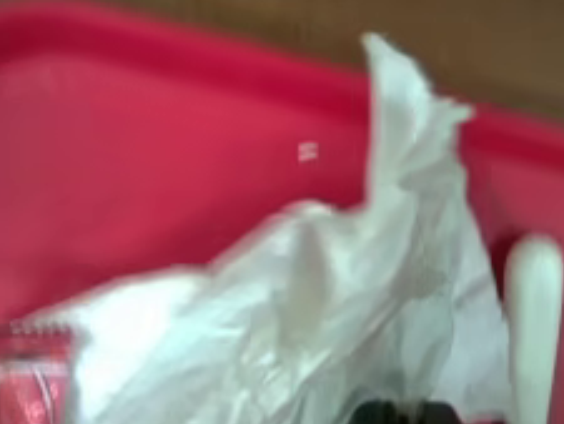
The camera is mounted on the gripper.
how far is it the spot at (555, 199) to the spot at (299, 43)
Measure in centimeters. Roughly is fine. I get 10 cm.
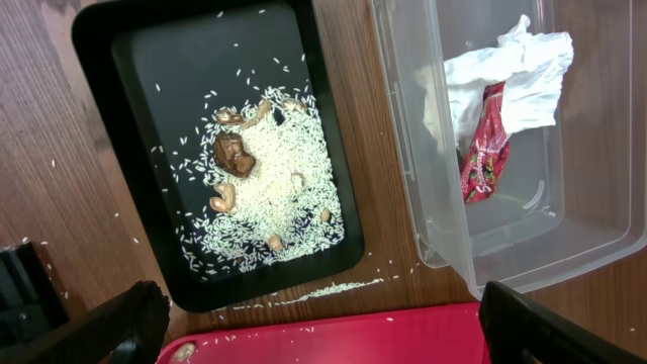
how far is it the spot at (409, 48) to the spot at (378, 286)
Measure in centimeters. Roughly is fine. I get 26 cm.
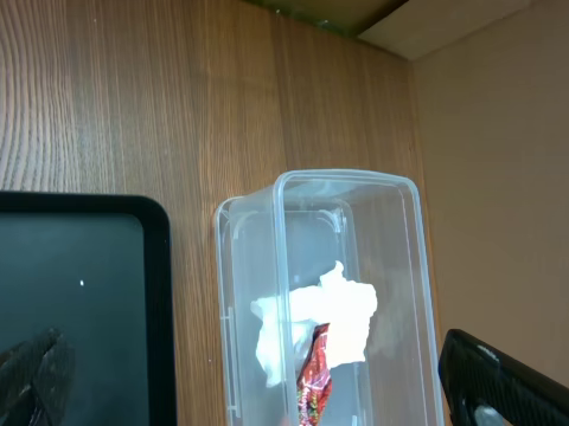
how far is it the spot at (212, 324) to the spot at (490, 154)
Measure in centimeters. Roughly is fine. I get 43 cm.
